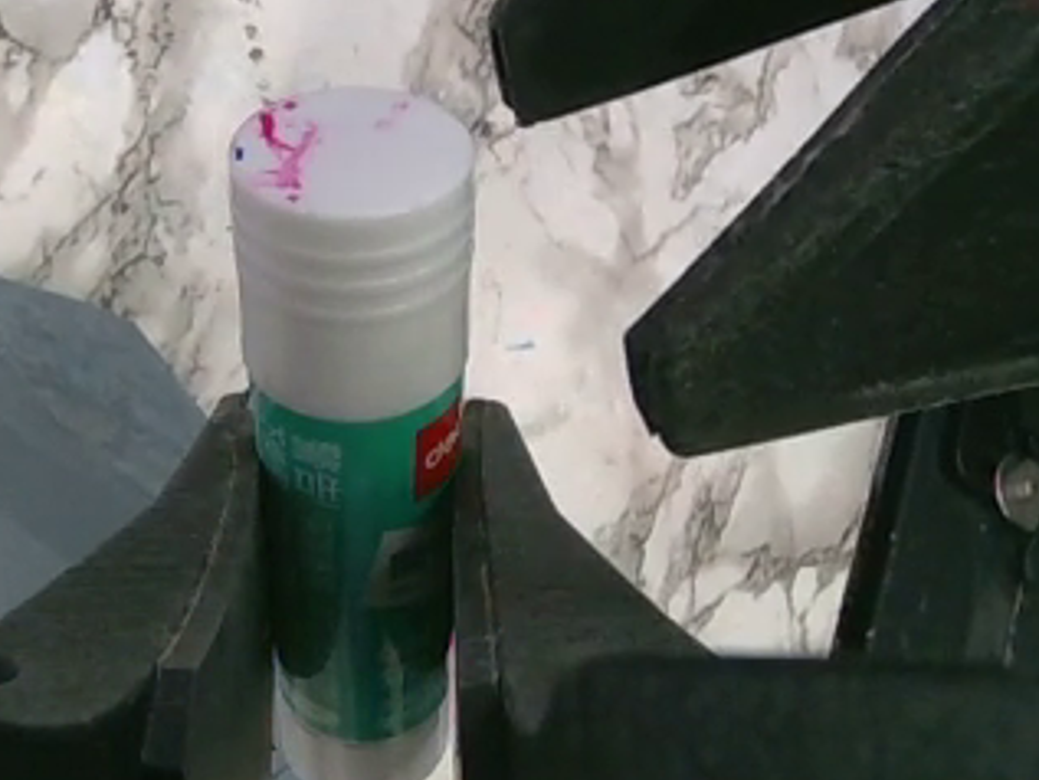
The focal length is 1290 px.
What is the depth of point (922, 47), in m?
0.08
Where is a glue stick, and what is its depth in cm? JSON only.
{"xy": [352, 178], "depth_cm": 10.0}
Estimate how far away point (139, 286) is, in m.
0.34
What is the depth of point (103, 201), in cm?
33.9
